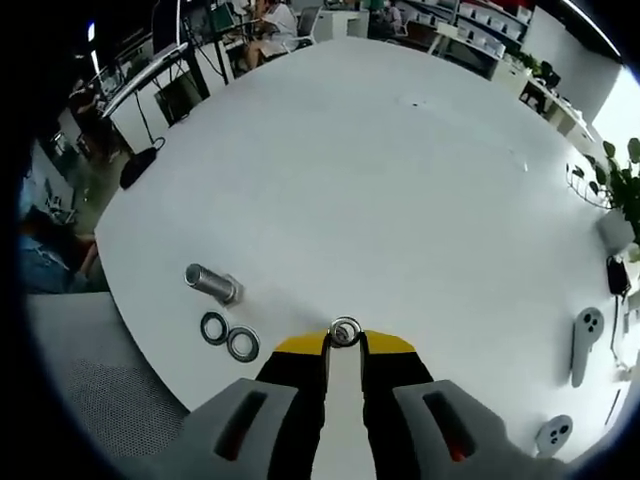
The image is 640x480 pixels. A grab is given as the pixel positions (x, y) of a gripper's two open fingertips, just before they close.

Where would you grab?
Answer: [[205, 321], [222, 249]]

